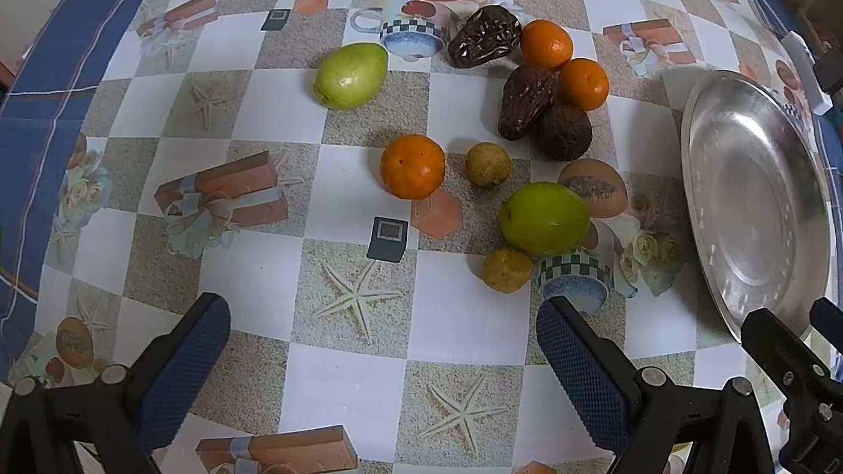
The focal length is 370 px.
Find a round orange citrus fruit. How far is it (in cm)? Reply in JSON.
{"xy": [411, 162], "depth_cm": 19.3}
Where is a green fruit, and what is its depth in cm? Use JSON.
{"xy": [542, 219], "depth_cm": 17.3}
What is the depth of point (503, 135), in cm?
21.4
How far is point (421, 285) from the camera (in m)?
0.20
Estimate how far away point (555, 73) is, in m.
0.22
